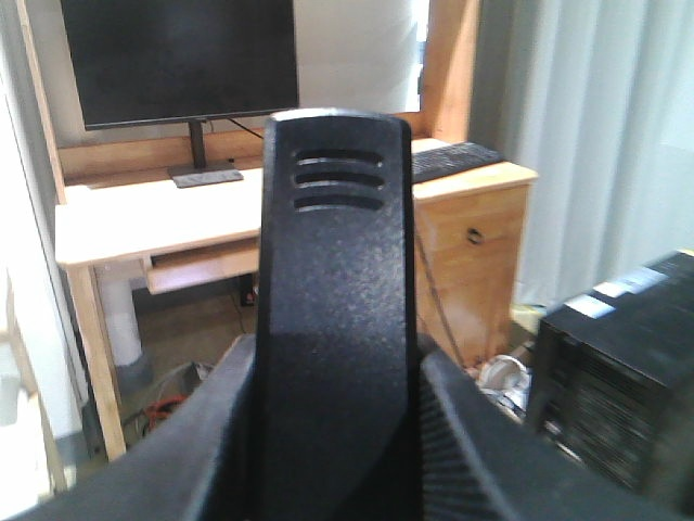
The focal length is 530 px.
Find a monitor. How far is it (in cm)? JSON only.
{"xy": [179, 60], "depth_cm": 125.8}
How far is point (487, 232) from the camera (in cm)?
143.5
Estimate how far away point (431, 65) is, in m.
1.712
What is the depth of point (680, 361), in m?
0.920
